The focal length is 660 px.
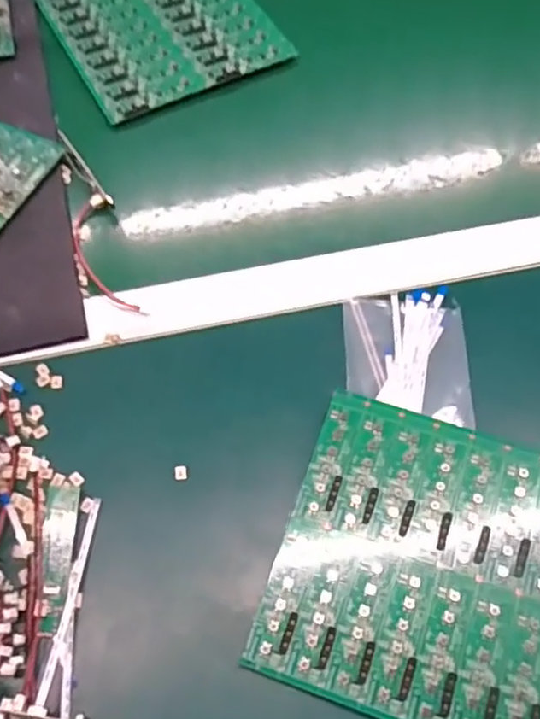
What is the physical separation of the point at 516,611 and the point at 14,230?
41.5 centimetres

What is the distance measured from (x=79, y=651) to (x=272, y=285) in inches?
10.47

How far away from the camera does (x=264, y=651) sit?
34.6 centimetres

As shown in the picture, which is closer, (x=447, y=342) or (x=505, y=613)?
(x=505, y=613)

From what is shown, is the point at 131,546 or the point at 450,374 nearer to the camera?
the point at 131,546

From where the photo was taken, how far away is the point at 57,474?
1.304ft

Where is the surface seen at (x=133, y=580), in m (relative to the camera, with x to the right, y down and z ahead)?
(-0.081, 0.130, 0.377)

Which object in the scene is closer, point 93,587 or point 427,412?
point 93,587

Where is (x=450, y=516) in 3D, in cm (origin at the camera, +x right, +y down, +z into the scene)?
(10.5, 9.1, 37.9)

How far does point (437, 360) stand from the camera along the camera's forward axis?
43.6 centimetres

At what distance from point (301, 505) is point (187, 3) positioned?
468mm

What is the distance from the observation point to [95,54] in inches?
22.63

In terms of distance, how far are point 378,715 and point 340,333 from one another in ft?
0.76

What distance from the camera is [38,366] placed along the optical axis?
43.1cm

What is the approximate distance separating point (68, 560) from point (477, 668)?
0.23 meters

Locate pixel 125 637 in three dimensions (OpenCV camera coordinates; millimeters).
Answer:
(-83, 159, 362)

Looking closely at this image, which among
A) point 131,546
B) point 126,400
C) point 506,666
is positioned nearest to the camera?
point 506,666

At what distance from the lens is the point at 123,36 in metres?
0.59

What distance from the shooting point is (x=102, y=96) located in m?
0.55

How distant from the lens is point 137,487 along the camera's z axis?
15.70 inches

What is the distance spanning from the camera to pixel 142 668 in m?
0.35

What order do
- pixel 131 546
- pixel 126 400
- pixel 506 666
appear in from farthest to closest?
1. pixel 126 400
2. pixel 131 546
3. pixel 506 666

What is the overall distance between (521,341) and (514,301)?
3.0 centimetres
